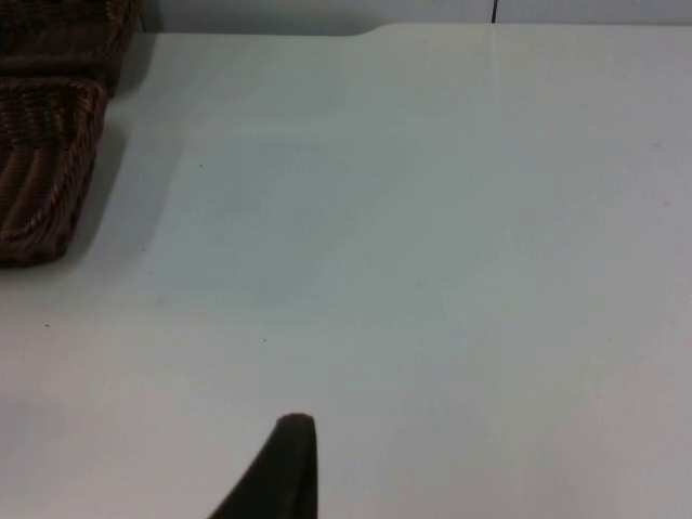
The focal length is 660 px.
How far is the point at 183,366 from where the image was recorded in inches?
17.82

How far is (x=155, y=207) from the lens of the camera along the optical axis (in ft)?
1.836

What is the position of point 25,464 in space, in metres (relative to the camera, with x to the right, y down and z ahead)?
(-0.199, 0.128, 0.410)

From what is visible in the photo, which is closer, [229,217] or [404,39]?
[229,217]

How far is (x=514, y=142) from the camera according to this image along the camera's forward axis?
1.957 feet

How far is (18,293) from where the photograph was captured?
1.648 ft

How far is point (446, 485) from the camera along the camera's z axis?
15.36 inches

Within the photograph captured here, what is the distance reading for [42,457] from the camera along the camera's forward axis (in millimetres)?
412

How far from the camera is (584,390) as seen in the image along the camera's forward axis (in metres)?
0.429

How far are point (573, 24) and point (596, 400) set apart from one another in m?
0.462

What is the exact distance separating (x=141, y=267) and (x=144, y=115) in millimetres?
198

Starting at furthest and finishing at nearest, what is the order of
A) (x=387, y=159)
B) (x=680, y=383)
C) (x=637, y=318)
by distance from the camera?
(x=387, y=159), (x=637, y=318), (x=680, y=383)

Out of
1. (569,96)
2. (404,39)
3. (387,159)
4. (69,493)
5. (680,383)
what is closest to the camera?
(69,493)

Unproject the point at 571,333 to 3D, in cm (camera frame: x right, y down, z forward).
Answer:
(15.6, 5.1, 45.9)

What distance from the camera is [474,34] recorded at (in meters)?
0.718

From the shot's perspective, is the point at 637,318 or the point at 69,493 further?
the point at 637,318

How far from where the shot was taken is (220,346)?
18.23 inches

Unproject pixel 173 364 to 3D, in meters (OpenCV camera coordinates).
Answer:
(-0.119, 0.073, 0.454)

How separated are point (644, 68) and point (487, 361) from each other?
0.390m

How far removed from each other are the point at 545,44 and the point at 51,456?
0.595 m

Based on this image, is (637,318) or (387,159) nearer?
(637,318)

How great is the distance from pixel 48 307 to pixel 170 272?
0.091 meters

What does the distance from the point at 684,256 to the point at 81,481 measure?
17.66 inches
